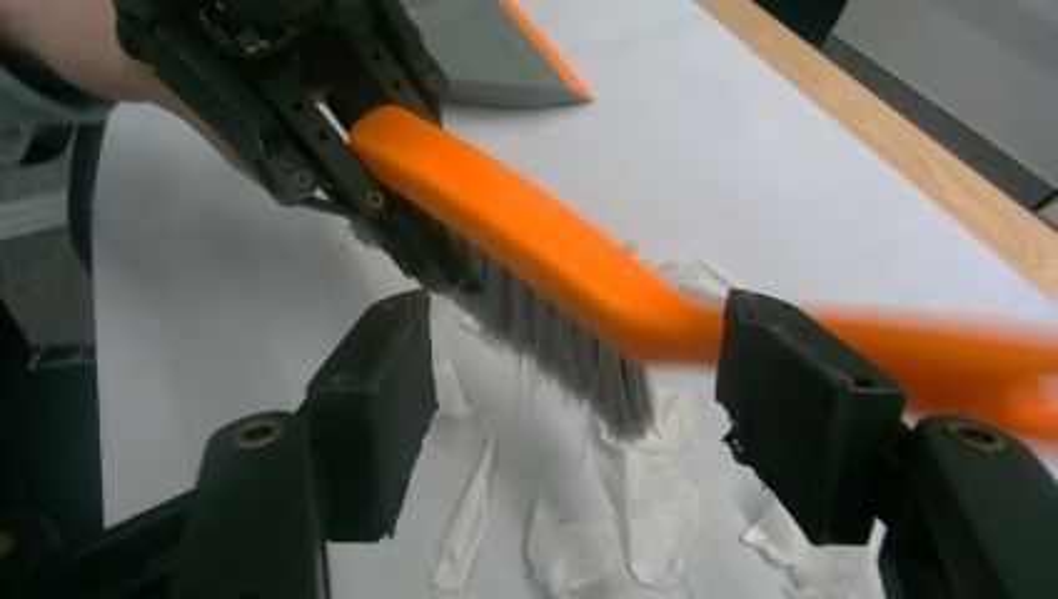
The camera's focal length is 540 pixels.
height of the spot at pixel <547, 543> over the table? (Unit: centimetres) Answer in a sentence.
Its height is 0.0 centimeters.
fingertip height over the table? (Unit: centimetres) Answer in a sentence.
I'd estimate 14.4 centimeters.
